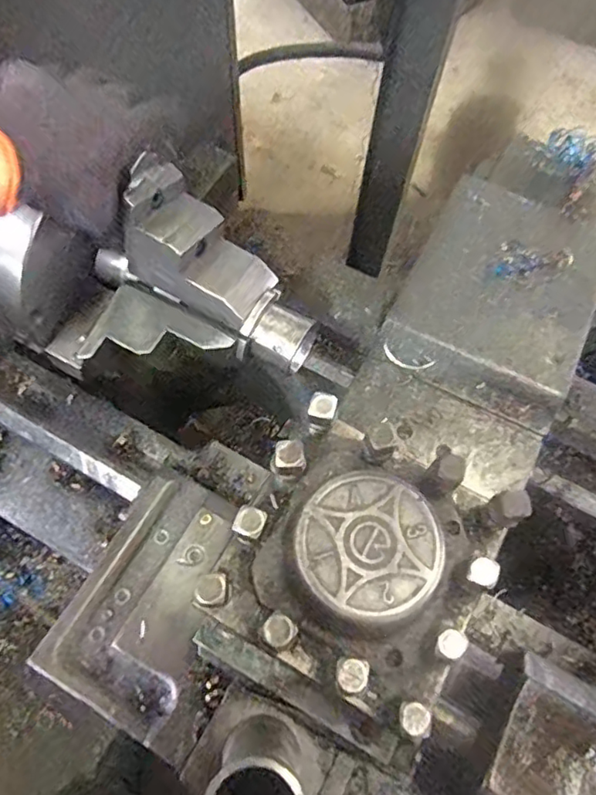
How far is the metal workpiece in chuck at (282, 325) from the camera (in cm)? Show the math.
Opposite edges: (251, 312), (310, 351)
Real size ≈ 6.0 cm
Apparent size = √((310 − 251)² + (351 − 312)²) = 71 px
Focal length ≈ 570 px
Distance from the camera = focal length × real size / apparent size = 570 × 6.0 / 71 = 48.2 cm
